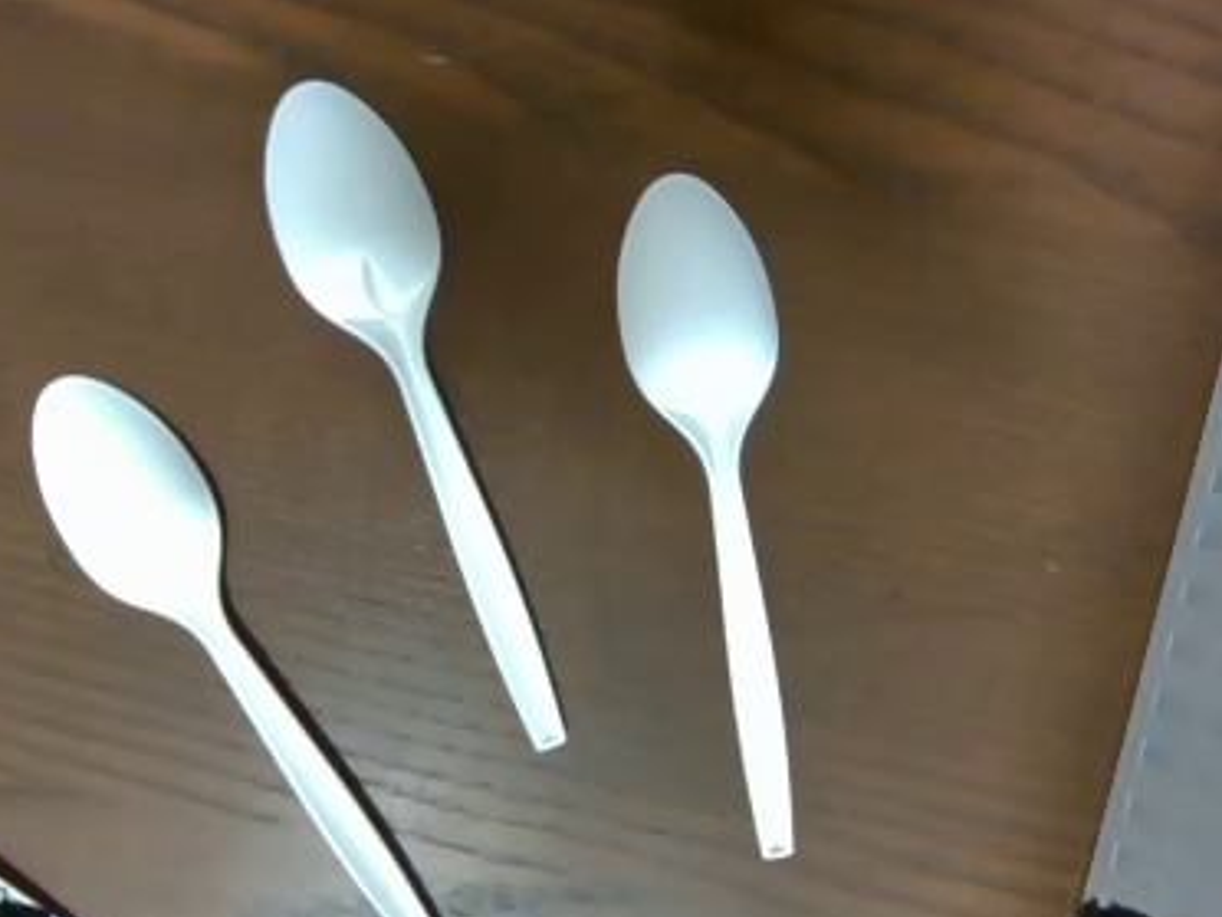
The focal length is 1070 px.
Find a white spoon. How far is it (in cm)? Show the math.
Position in the image: (691, 277)
Opposite edges: (673, 175), (786, 855)
Apparent size = √((786 − 673)² + (855 − 175)²) = 689 px
Actual size ≈ 17.0 cm
Distance from the camera = focal length × actual size ÷ apparent size = 1070 × 17.0 ÷ 689 = 26.4 cm
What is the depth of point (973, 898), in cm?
27.6
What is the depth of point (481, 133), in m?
0.252
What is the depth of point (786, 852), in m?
0.272
